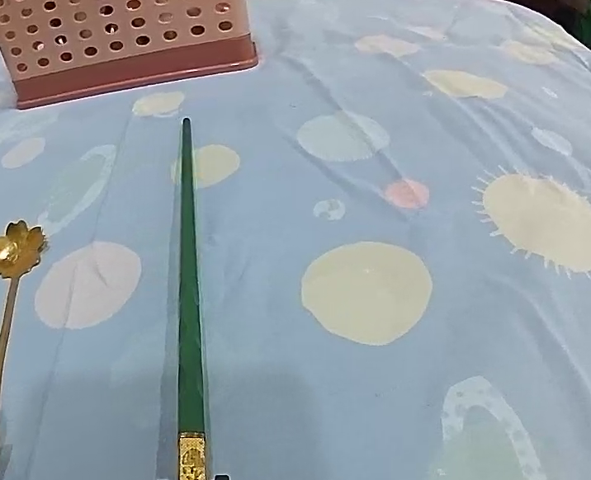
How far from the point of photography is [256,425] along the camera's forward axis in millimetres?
138

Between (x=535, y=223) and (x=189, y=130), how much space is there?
177mm

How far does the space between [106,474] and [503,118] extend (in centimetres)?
26.5

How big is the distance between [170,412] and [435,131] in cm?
19.4

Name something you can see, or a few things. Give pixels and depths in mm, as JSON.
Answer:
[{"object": "pink utensil basket", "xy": [108, 13], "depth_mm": 315}, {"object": "green chopstick", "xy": [189, 310], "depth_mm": 165}, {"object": "spoon", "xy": [6, 310], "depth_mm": 182}]

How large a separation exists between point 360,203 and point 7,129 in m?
0.257

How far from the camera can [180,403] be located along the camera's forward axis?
135mm

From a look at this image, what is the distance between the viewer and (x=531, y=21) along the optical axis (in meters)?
0.468

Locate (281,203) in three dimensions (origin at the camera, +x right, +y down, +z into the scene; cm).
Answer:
(-0.6, -1.6, 21.7)

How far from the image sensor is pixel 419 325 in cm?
16.4

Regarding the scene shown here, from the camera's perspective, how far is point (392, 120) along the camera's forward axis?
0.881 ft

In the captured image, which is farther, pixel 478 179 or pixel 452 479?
pixel 478 179

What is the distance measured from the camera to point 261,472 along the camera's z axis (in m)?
0.127

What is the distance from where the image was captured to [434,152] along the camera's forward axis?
0.243 metres

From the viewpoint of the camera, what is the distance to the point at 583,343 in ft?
0.509

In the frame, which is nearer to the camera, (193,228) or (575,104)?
(193,228)

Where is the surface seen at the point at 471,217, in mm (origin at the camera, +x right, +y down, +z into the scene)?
(73, -12, 205)

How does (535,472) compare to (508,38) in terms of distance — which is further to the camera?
(508,38)
